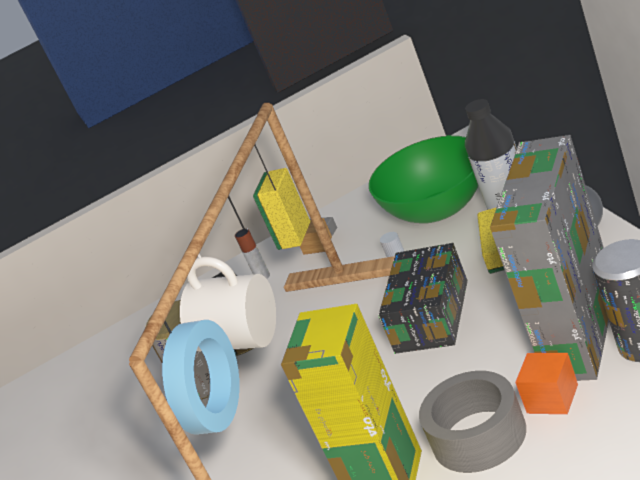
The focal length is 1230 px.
Judging from the image, how far is the bottle located at (x=488, y=150) from the sponge located at (x=281, y=209) (m)?
0.28
What's the range from the camera to the mug located at (x=231, y=304) (m)?
1.29
What's the camera's distance to the sponge located at (x=281, y=209) (m)?
1.51
I need to know which of the bottle located at (x=488, y=150) and the spot at (x=616, y=299) is farther from the camera.
bottle located at (x=488, y=150)
